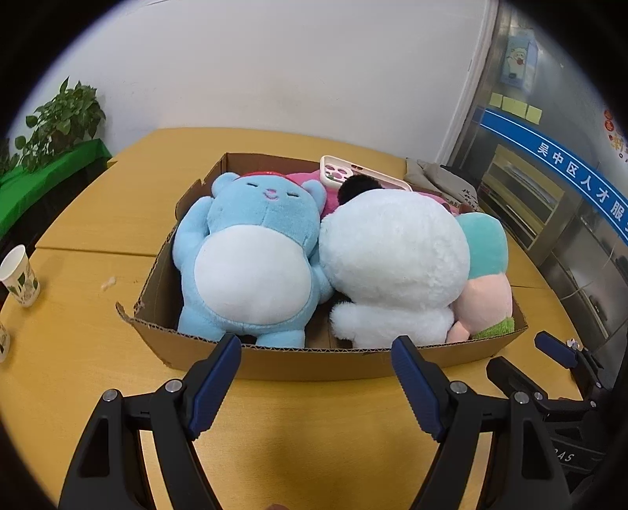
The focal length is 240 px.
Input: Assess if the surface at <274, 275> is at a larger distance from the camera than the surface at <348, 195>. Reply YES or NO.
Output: NO
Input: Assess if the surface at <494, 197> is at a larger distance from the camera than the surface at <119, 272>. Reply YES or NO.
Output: YES
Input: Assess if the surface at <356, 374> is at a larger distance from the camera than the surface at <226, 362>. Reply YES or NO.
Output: YES
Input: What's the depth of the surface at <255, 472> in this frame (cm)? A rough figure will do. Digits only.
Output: 14
